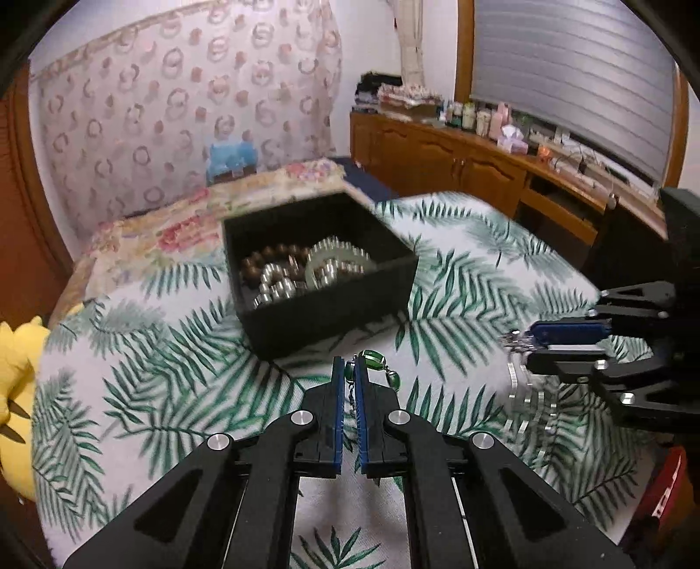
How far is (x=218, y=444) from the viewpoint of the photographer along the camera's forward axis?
0.07m

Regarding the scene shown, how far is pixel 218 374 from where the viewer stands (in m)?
0.18

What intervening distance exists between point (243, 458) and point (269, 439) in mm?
11

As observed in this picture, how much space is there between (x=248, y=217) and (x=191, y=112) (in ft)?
6.06

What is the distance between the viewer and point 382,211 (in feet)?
1.14

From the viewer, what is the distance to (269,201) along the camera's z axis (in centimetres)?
103.0

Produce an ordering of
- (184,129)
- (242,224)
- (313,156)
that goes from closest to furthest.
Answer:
(242,224)
(184,129)
(313,156)

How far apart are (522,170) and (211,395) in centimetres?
131.8

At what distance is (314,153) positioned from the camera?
6.219ft

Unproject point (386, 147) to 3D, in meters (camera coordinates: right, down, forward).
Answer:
(0.263, -1.060, 1.671)

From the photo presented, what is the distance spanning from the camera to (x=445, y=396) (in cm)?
17.0

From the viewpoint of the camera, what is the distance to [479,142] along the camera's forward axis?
1092mm

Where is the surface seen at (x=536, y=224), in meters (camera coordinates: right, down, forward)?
(0.982, -0.388, 1.131)

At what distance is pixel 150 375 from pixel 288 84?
206.7 centimetres

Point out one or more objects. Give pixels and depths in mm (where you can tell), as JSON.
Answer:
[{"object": "open black square box", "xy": [321, 267], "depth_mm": 228}, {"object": "green-beaded chain bracelet", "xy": [371, 365]}, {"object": "palm-leaf-printed bedspread", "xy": [459, 279], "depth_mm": 254}, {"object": "silver-pronged hair comb", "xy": [526, 394], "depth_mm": 165}]

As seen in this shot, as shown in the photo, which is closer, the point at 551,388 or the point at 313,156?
the point at 551,388

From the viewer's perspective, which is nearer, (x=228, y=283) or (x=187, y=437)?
(x=187, y=437)

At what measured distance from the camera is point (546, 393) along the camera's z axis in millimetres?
163
